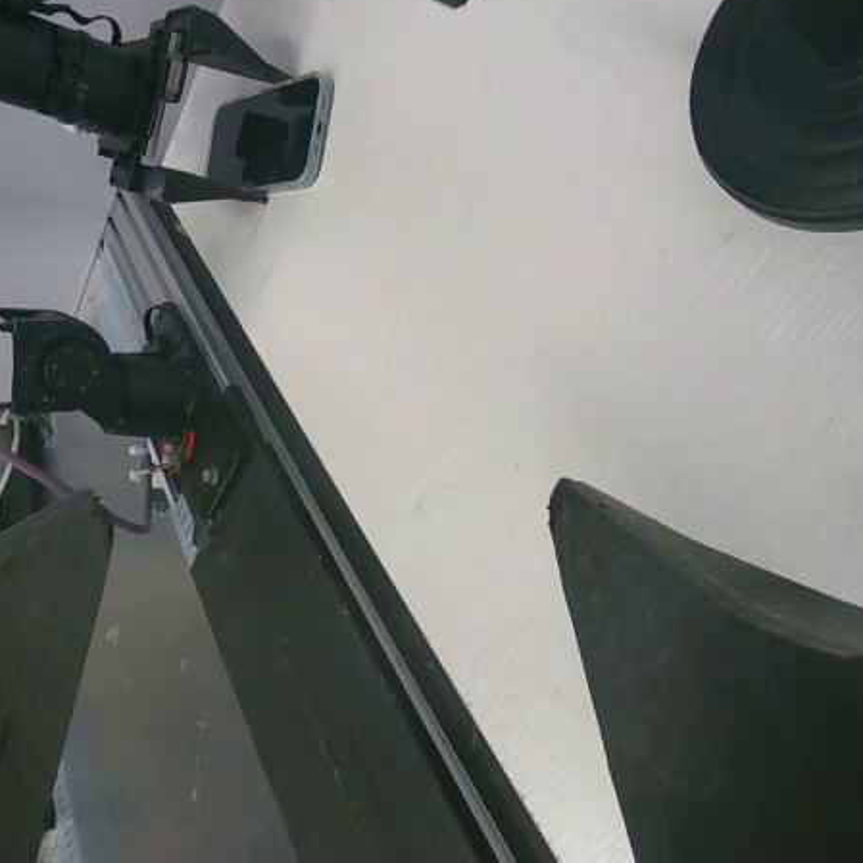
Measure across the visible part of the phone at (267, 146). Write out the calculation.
True size ≈ 7.5 cm
Edge pixels: (260, 191), (278, 85)
Size in the image = √((278 - 260)² + (191 - 85)²) = 108 px
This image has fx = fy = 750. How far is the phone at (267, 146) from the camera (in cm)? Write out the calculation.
Distance from the camera = focal length · true size / size in the image = 750 · 7.5 / 108 = 52.1 cm
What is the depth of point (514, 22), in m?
0.369
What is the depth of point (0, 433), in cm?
88.3
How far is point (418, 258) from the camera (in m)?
0.407
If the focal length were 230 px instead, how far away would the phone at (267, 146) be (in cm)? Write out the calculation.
Distance from the camera = focal length · true size / size in the image = 230 · 7.5 / 108 = 16.0 cm
